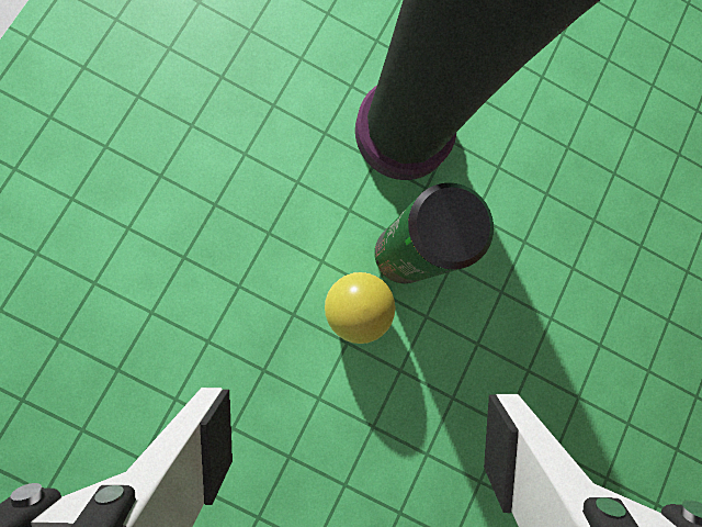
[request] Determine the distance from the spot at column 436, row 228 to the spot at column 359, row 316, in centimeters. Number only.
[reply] 10.0
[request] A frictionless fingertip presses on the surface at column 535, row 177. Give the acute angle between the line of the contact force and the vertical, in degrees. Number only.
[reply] 0
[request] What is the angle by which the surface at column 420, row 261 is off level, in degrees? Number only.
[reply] 89
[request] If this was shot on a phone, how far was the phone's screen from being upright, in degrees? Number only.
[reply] 81
